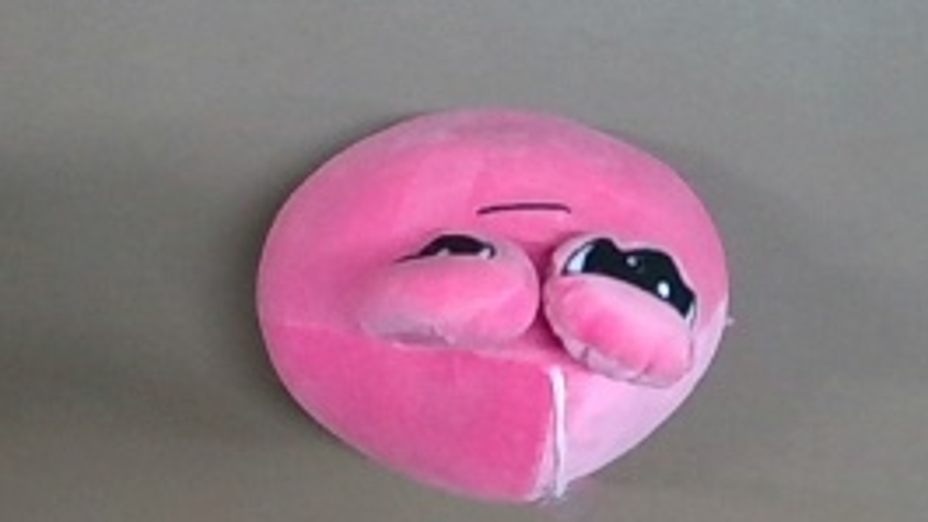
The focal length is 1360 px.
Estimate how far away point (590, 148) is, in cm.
52.4
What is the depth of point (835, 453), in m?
0.645
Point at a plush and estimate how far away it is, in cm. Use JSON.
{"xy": [488, 285], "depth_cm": 43.1}
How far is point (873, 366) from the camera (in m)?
0.635
